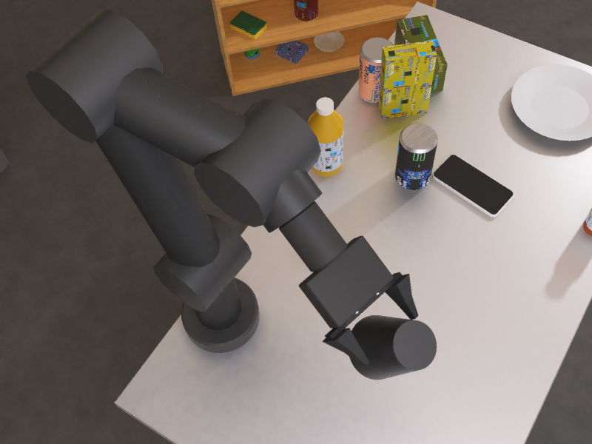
Operator: Tell which is farther away: the point at x=129, y=189 or the bottle at x=328, y=138.
Robot: The bottle at x=328, y=138
Operator: Given the plate at x=555, y=101 and the point at x=274, y=55, return the one farther from the camera.
Robot: The point at x=274, y=55
Operator: I'd like the distance from the camera to the can at x=371, y=68. Answer in feet.
Robot: Around 4.5 ft
Operator: Which of the point at x=346, y=73 and the point at x=481, y=128 is at the front, depth-wise?
Robot: The point at x=481, y=128
Operator: Let me know the depth of the point at x=482, y=186. Answer in feet.
Robot: Around 4.3 ft
